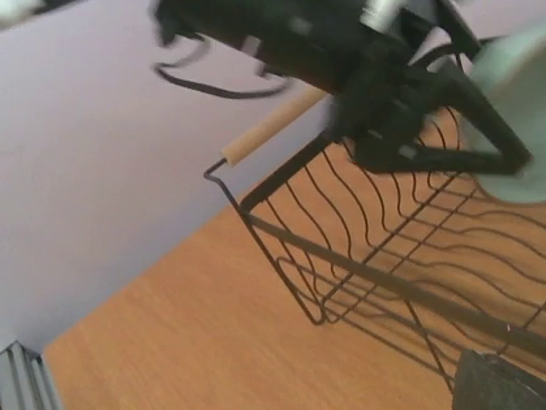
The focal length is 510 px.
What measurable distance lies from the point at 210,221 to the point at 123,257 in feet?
0.51

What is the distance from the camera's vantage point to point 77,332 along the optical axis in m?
0.71

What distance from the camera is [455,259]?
1.709ft

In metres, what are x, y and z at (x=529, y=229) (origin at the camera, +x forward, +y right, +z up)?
(0.512, 0.242, -0.023)

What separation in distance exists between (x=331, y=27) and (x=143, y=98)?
1.872ft

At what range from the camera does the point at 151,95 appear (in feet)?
2.58

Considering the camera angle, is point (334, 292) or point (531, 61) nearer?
point (531, 61)

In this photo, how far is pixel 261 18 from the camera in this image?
0.26 meters

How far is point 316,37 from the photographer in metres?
0.27

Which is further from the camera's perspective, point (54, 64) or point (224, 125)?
point (224, 125)

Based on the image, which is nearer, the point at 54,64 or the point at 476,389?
the point at 476,389

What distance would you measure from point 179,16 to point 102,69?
0.52m

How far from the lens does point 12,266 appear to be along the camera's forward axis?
0.73m

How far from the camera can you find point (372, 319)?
506mm

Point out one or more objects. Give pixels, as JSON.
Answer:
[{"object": "rack", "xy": [391, 268]}]

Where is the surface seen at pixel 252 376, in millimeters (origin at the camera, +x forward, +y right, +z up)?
(509, -21, -170)

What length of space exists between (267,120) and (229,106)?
0.40 m

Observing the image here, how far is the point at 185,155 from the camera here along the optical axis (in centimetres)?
83.9
